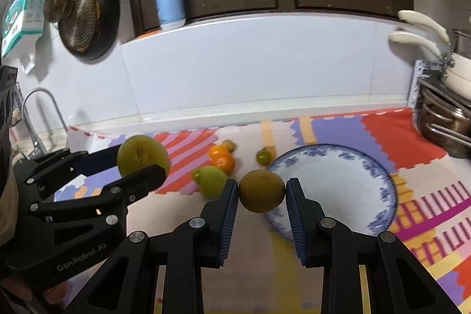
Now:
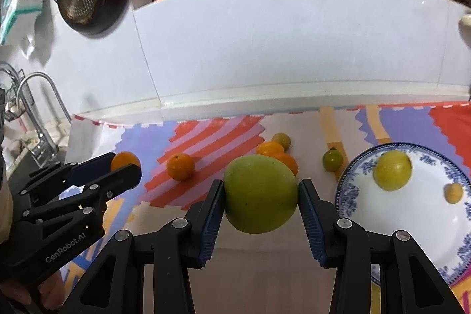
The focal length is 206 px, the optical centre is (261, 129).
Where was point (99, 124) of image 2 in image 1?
[90, 135]
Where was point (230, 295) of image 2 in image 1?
hidden
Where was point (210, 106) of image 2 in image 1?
[178, 121]
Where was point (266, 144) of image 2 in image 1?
[215, 148]
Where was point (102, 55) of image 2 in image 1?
[95, 78]
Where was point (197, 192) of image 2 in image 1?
[167, 181]
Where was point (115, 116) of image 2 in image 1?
[103, 128]
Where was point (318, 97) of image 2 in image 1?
[258, 113]
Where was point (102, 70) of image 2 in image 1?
[94, 90]
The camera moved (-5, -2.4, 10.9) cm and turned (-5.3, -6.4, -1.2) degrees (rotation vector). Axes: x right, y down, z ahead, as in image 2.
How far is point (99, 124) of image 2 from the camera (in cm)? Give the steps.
In image 1: (90, 135)
Lens distortion: too large to triangulate
Depth ≈ 38.3 cm
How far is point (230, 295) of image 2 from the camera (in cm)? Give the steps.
In image 1: hidden, so can't triangulate
Depth ≈ 14.6 cm
